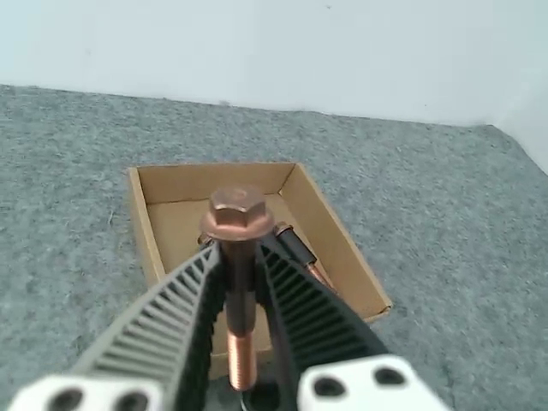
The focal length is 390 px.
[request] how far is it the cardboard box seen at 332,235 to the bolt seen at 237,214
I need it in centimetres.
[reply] ~22.8 centimetres.
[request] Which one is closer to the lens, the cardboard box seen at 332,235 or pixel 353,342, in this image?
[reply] Pixel 353,342.
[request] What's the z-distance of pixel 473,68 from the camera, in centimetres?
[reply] ~57.2 centimetres.
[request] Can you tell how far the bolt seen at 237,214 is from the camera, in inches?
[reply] ~4.2 inches.
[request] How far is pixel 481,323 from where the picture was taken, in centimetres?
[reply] ~35.0 centimetres.
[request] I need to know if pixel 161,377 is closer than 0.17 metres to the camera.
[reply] Yes.
